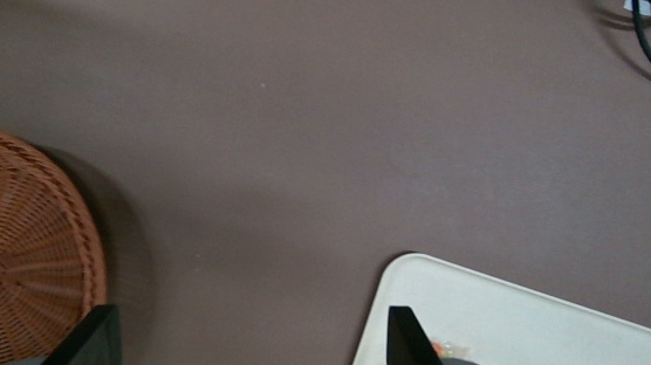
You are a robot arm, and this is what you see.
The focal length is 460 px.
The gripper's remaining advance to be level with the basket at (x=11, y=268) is 278 millimeters.
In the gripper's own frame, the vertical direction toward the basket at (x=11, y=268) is down.
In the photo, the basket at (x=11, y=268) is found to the left of the gripper.
